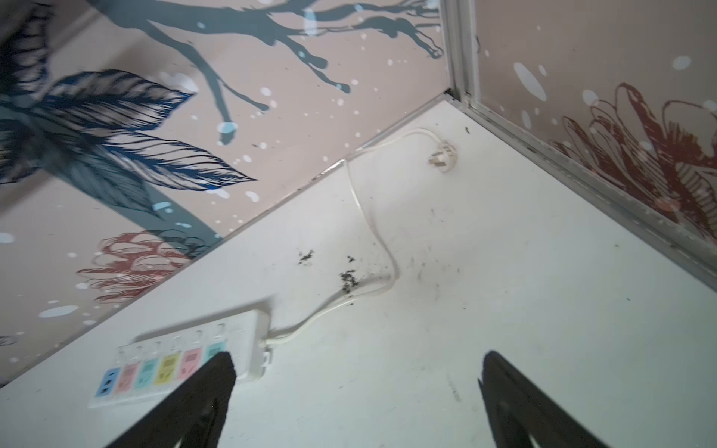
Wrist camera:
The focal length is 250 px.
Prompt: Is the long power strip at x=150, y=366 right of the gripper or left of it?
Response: left

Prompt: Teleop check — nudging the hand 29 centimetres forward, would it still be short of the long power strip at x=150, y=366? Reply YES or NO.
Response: NO

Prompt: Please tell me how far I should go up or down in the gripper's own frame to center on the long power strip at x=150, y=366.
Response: down 25.2 centimetres

